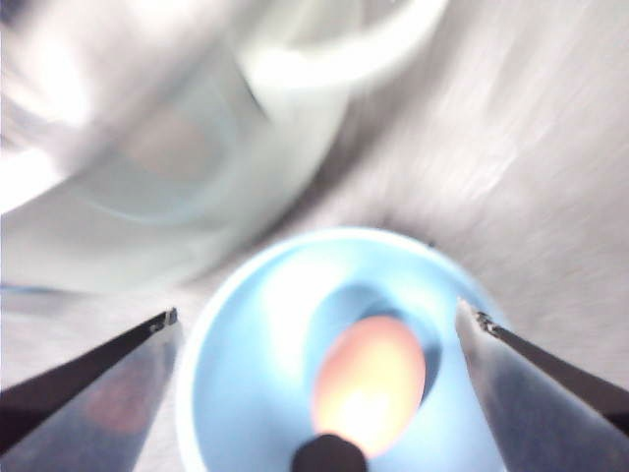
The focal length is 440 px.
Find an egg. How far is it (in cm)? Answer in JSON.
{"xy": [368, 392], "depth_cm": 16.6}
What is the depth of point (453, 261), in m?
0.21
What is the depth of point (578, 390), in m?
0.08
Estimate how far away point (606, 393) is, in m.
0.07
